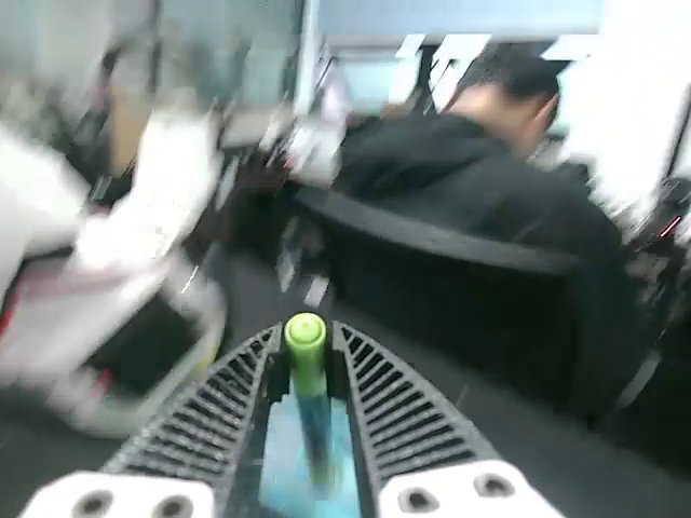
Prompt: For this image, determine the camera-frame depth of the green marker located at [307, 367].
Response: 128 mm

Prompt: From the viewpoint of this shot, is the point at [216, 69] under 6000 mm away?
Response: yep

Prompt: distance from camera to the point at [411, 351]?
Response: 495 mm

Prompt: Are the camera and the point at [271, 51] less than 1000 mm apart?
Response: nope

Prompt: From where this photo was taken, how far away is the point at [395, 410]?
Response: 98 mm

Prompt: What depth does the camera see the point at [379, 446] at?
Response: 89 mm

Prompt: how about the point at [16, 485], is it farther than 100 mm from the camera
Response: yep

